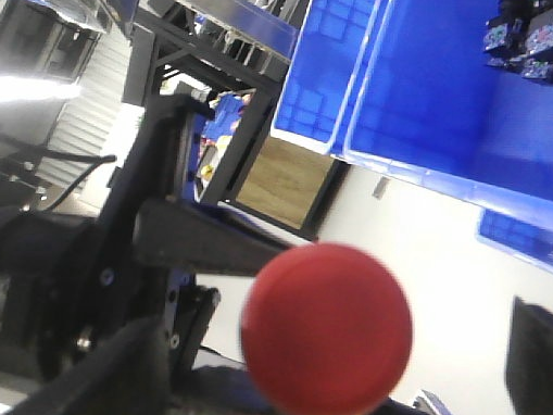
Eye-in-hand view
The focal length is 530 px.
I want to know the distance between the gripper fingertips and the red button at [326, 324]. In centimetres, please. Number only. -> 1.0
